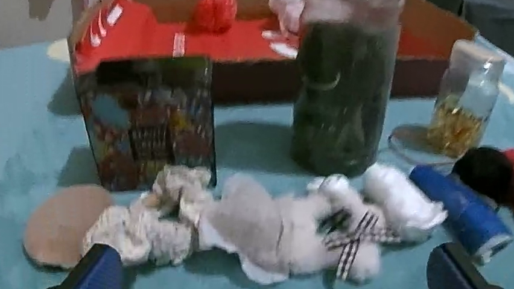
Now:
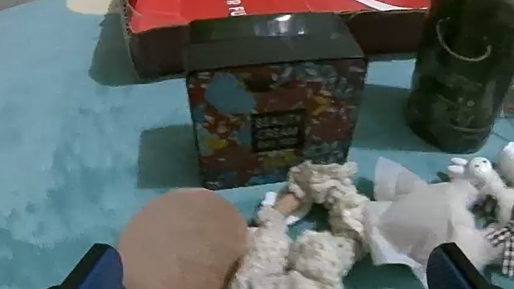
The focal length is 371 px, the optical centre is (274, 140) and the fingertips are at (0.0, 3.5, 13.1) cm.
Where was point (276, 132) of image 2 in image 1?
[149, 144]
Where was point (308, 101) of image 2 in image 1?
[169, 118]
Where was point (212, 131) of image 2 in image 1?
[101, 140]
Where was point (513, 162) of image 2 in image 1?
[373, 180]
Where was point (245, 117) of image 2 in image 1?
[124, 130]
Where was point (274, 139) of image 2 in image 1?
[149, 150]
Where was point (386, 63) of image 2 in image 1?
[289, 106]
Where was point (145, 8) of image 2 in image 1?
[95, 56]
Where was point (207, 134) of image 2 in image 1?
[99, 143]
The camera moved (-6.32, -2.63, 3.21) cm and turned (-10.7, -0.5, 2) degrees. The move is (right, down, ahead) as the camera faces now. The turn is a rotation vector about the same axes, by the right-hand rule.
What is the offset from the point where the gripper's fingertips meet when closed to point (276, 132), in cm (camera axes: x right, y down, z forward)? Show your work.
In image 1: (149, 144)
Lens distortion: small
Corrected for the turn = (149, 144) rotated by (10.7, 0.5, -2) degrees = (150, 79)
Disparity in x = 150 - 276 = -126 px
Pixels from centre = 150 - 274 = -124 px
Depth = (focal length * move right - pixels from centre * move ahead) / disparity = (371 * (-6.32) - (-124) * 3.21) / (-126) = (-2344.72 - (-398.04)) / (-126) = -1946.68 / (-126) = 15.4 cm
Right of the camera = (x - centre x) * depth / focal length = (276 - 274) * 15.4 / 371 = 0.1 cm
Down from the camera = (y - centre y) * depth / focal length = (132 - 140) * 15.4 / 371 = -0.3 cm
Offset = (right, down, depth) - fingertips = (0.1, -0.3, 15.4) - (0.0, 3.5, 13.1) = (0.1, -3.8, 2.3) cm
Between the fingers? no
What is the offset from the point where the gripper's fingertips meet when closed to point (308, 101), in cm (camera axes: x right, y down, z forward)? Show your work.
In image 1: (169, 118)
Lens distortion: small
Corrected for the turn = (169, 118) rotated by (10.7, 0.5, -2) degrees = (168, 51)
Disparity in x = 168 - 308 = -140 px
Pixels from centre = 168 - 274 = -106 px
Depth = (focal length * move right - pixels from centre * move ahead) / disparity = (371 * (-6.32) - (-106) * 3.21) / (-140) = (-2344.72 - (-340.26)) / (-140) = -2004.46 / (-140) = 14.3 cm
Right of the camera = (x - centre x) * depth / focal length = (308 - 274) * 14.3 / 371 = 1.3 cm
Down from the camera = (y - centre y) * depth / focal length = (101 - 140) * 14.3 / 371 = -1.5 cm
Offset = (right, down, depth) - fingertips = (1.3, -1.5, 14.3) - (0.0, 3.5, 13.1) = (1.3, -5.0, 1.2) cm
Between the fingers? no
